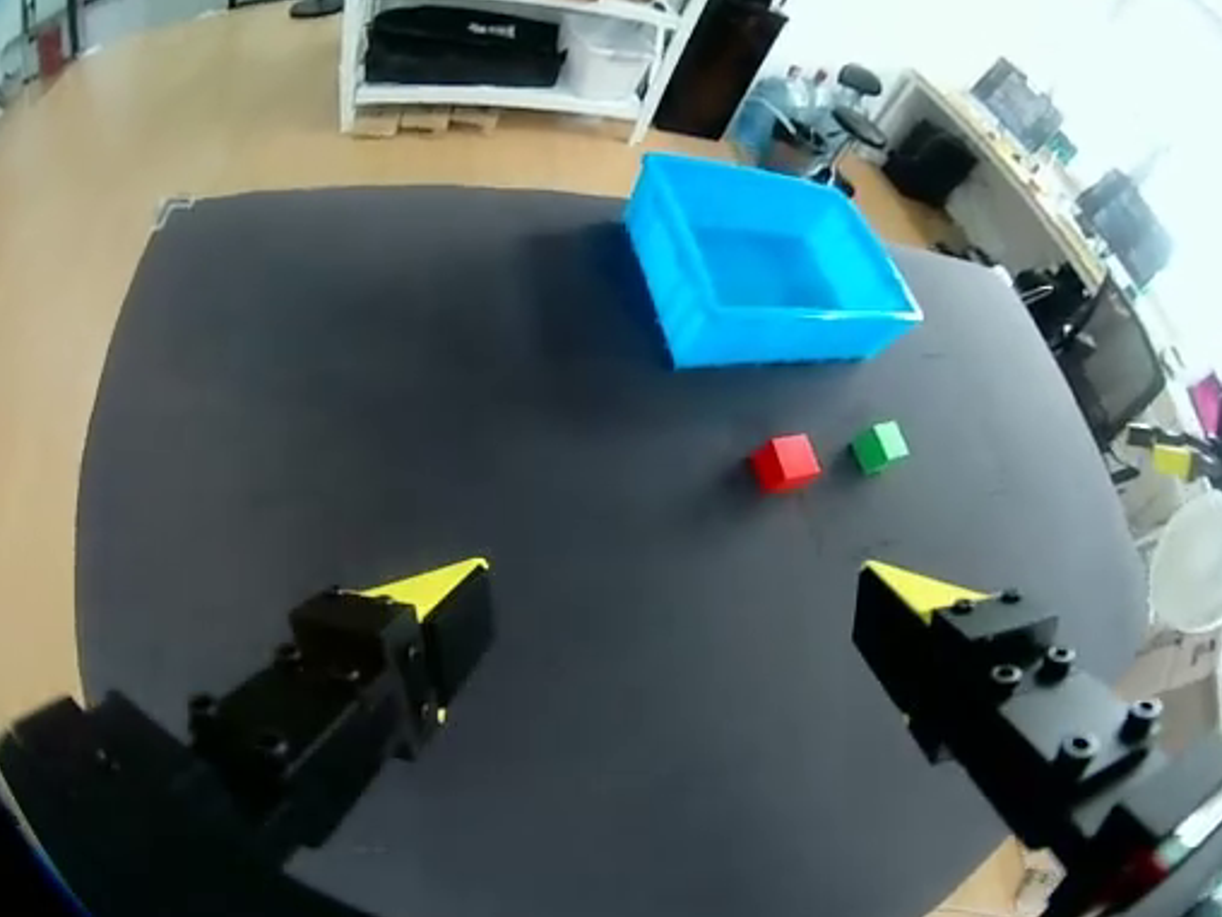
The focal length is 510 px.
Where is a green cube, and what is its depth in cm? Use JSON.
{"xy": [881, 444], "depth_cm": 36.4}
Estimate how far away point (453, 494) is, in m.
0.250
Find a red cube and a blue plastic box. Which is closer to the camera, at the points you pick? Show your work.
Red cube: at (785, 463), depth ≈ 31.8 cm
Blue plastic box: at (763, 265), depth ≈ 46.2 cm
Depths: 31.8 < 46.2
Closer: red cube
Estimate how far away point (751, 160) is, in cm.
210.4
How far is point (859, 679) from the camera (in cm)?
27.9
